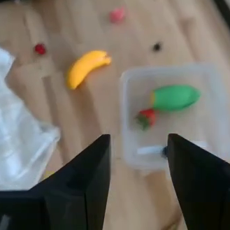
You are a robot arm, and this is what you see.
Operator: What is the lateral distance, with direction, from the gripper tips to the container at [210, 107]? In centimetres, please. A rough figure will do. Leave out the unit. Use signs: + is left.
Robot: -16
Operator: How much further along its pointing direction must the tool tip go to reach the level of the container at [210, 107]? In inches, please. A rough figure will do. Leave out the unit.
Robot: 12
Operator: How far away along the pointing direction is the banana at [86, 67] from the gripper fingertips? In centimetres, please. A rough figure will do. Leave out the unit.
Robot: 34
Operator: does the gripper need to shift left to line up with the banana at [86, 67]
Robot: Yes.
